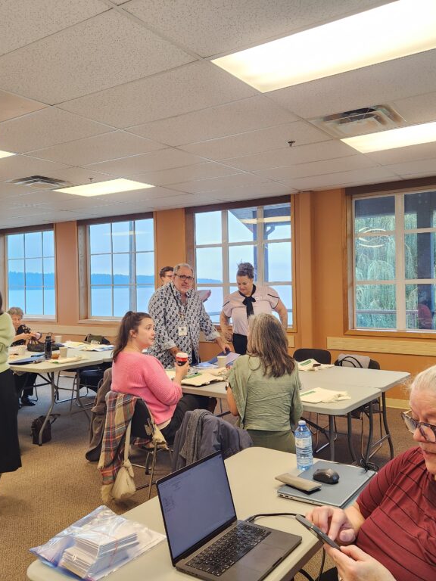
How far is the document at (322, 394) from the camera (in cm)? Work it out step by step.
Edge pixels: (300, 398), (350, 395)
Real size ≈ 32.8 cm
Size in pixels = √((350 - 300)² + (398 - 395)²) = 50 px
Focal length ≈ 510 px
Depth = focal length · real size / size in pixels = 510 · 32.8 / 50 = 334.6 cm
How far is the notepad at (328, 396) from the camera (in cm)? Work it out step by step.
Edge pixels: (300, 397), (350, 395)
Real size ≈ 32.6 cm
Size in pixels = √((350 - 300)² + (397 - 395)²) = 50 px
Depth = focal length · real size / size in pixels = 510 · 32.6 / 50 = 332.5 cm
